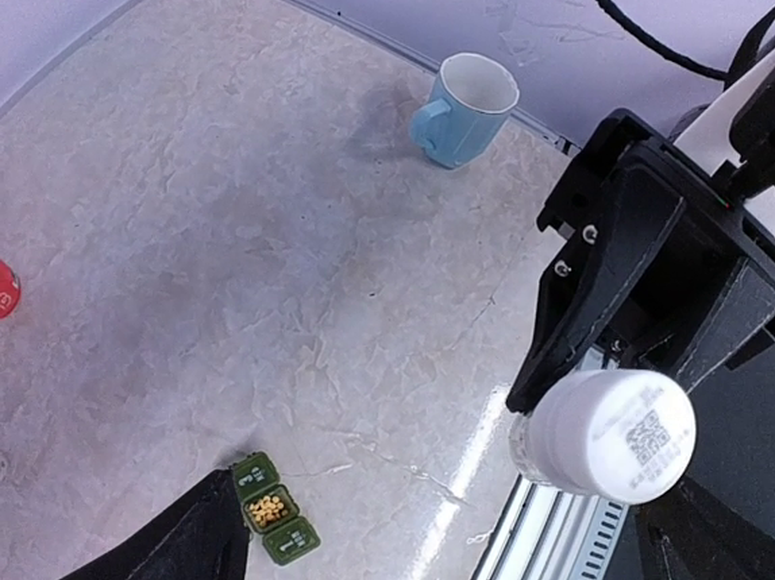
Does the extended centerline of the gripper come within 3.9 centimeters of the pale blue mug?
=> yes
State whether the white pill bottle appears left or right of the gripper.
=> right
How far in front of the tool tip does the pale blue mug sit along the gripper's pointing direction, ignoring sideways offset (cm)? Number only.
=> 41.7
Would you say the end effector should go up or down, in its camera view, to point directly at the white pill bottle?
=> up
